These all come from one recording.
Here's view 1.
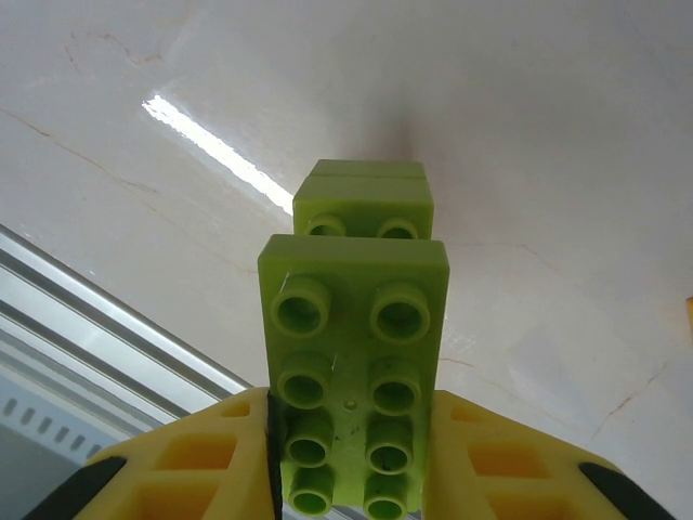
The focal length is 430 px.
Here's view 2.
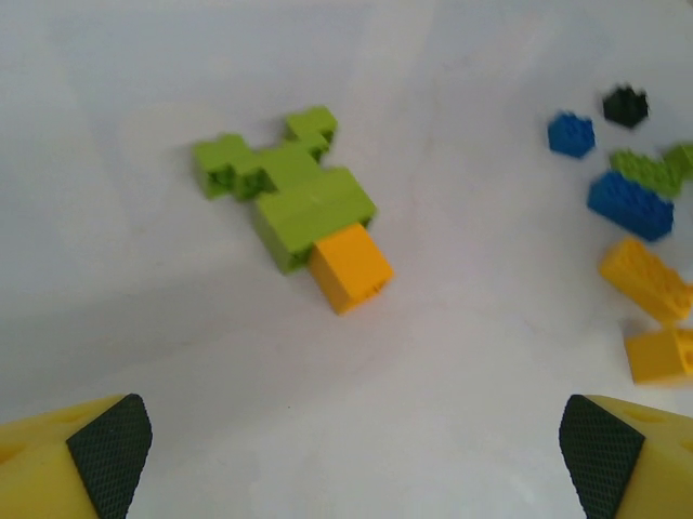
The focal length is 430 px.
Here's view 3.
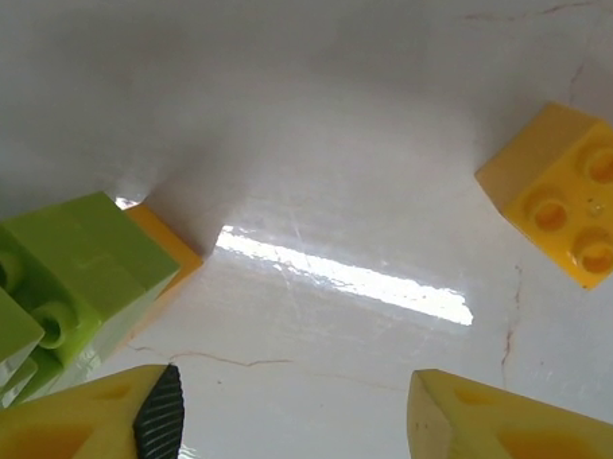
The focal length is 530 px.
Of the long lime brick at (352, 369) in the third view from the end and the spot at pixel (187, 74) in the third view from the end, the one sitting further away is the spot at pixel (187, 74) in the third view from the end.
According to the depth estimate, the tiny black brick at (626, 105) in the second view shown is 15.6 inches from the camera.
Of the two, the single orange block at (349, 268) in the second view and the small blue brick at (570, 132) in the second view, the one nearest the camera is the single orange block.
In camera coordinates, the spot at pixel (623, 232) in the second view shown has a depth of 13.8 inches.
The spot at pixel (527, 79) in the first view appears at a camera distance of 5.9 inches.
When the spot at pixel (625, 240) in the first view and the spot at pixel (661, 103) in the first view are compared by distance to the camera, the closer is the spot at pixel (661, 103) in the first view.
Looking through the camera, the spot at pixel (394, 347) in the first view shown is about 3.0 inches away.
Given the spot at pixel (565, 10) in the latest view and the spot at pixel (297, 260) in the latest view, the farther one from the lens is the spot at pixel (297, 260) in the latest view.
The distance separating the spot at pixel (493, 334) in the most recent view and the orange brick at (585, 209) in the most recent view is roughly 2.8 inches.
